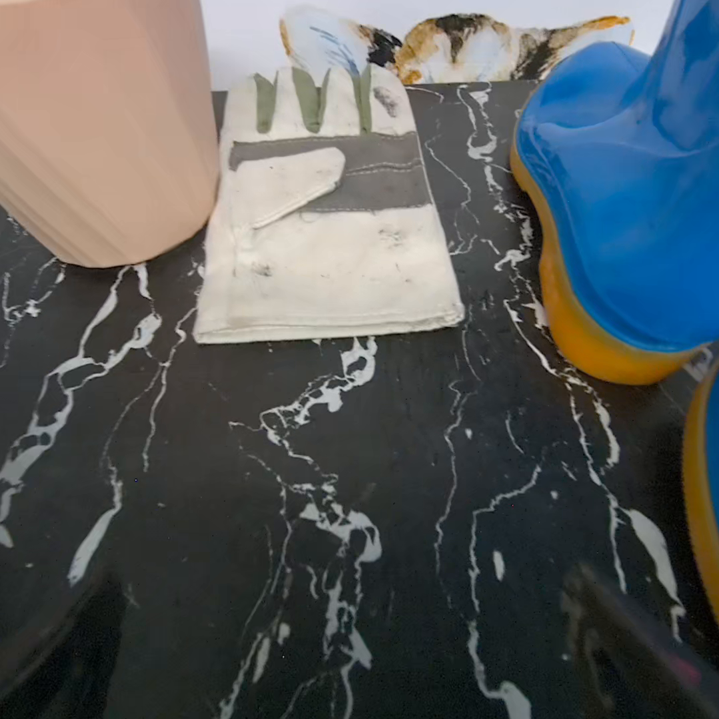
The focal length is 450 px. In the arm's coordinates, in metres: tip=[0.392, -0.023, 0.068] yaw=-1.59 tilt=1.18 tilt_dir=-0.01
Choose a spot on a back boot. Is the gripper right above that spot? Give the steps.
Back boot: pixel (690, 186)
Going straight down, the gripper lands at: (348, 640)
Error right in the image ≈ 0.107 m
Error up in the image ≈ 0.098 m
Image right, in the arm's axes = (cos(yaw), sin(yaw)) = (cos(-1.59), sin(-1.59)) = (-0.019, -1.000)
Image up, in the arm's axes = (-sin(yaw), cos(yaw)) = (1.000, -0.019)
Move = error right × image right + error up × image up = 0.107 × (-0.019, -1.000) + 0.098 × (1.000, -0.019) = (0.096, -0.109) m
Target = tip + move = (0.392, -0.023) + (0.096, -0.109) = (0.488, -0.132) m
Distance to move = √(0.096² + (-0.109)²) = 0.145 m
Lined up (within 0.02 m)? 0.145 ≥ 0.02, so no
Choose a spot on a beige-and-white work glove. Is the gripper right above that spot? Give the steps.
Beige-and-white work glove: pixel (328, 241)
Going straight down, the gripper lands at: (348, 640)
Error right in the image ≈ -0.009 m
Error up in the image ≈ 0.178 m
Image right, in the arm's axes = (cos(yaw), sin(yaw)) = (cos(-1.59), sin(-1.59)) = (-0.019, -1.000)
Image up, in the arm's axes = (-sin(yaw), cos(yaw)) = (1.000, -0.019)
Move = error right × image right + error up × image up = -0.009 × (-0.019, -1.000) + 0.178 × (1.000, -0.019) = (0.178, 0.006) m
Target = tip + move = (0.392, -0.023) + (0.178, 0.006) = (0.570, -0.017) m
Distance to move = √(0.178² + 0.006²) = 0.178 m
Lined up (within 0.02 m)? 0.178 ≥ 0.02, so no
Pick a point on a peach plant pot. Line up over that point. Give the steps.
Peach plant pot: pixel (51, 118)
Going straight down, the gripper lands at: (348, 640)
Error right in the image ≈ -0.113 m
Error up in the image ≈ 0.150 m
Image right, in the arm's axes = (cos(yaw), sin(yaw)) = (cos(-1.59), sin(-1.59)) = (-0.019, -1.000)
Image up, in the arm's axes = (-sin(yaw), cos(yaw)) = (1.000, -0.019)
Move = error right × image right + error up × image up = -0.113 × (-0.019, -1.000) + 0.150 × (1.000, -0.019) = (0.152, 0.110) m
Target = tip + move = (0.392, -0.023) + (0.152, 0.110) = (0.544, 0.087) m
Distance to move = √(0.152² + 0.110²) = 0.188 m
Lined up to begin with (within 0.02 m)? 0.188 ≥ 0.02, so no
